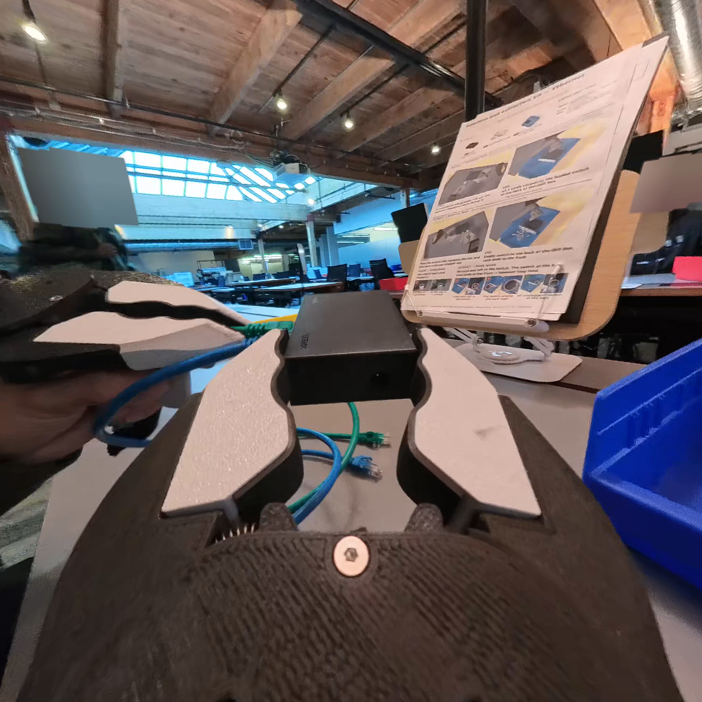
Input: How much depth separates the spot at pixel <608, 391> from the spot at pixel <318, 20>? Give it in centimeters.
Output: about 291.6 cm
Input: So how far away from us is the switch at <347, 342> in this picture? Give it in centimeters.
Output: about 12.2 cm
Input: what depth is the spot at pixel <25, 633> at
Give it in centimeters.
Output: about 17.7 cm
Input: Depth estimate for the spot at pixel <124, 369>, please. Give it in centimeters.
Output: about 15.6 cm
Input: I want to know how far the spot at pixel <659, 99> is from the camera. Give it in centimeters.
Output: about 425.4 cm
